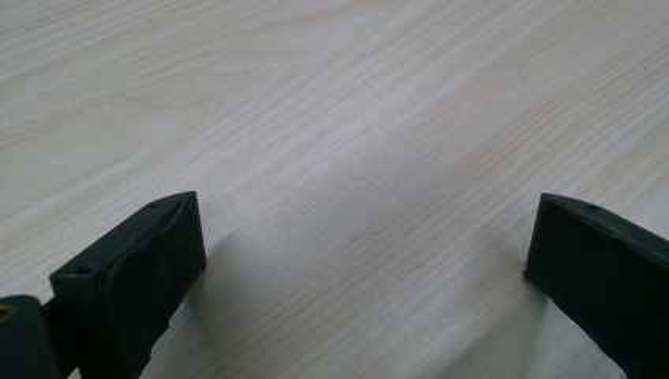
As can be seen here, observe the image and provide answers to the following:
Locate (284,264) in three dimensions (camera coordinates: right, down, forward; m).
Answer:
(-0.015, 0.022, 0.102)

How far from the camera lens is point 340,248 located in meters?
0.104

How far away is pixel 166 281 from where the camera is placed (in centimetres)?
7.2

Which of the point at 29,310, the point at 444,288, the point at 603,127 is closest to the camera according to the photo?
the point at 29,310

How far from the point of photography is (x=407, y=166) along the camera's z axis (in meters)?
0.116

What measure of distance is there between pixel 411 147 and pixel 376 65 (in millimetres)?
39

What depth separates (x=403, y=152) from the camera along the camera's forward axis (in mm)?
118

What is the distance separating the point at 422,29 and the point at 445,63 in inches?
0.81

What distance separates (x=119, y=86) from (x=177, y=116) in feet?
0.096

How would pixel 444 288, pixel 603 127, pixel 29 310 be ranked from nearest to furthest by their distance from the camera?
pixel 29 310, pixel 444 288, pixel 603 127

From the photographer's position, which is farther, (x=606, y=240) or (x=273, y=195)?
(x=273, y=195)

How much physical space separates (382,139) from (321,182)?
2.7 centimetres

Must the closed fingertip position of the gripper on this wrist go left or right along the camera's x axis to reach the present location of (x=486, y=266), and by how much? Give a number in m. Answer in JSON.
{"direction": "right", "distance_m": 0.036}

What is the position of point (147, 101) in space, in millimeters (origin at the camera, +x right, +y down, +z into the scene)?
(-70, -33, 127)

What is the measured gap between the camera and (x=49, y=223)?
0.353 feet

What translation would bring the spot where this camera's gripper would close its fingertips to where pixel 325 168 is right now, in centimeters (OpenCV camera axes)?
(-1.3, -1.5, 0.2)

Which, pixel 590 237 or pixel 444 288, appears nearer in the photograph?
pixel 590 237

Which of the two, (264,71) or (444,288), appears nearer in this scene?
(444,288)

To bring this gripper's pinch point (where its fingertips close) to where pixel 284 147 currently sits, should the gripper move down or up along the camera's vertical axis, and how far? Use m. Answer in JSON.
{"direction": "up", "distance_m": 0.022}

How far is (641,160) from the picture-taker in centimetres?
11.6

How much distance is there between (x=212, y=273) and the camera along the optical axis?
101 millimetres

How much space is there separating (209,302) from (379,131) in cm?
7.8

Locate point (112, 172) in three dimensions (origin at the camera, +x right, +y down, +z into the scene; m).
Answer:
(-0.075, -0.006, 0.115)

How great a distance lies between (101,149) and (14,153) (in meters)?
0.030

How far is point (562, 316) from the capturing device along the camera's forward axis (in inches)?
3.80

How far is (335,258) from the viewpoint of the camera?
0.103 meters

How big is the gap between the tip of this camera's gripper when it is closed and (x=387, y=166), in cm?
1.7
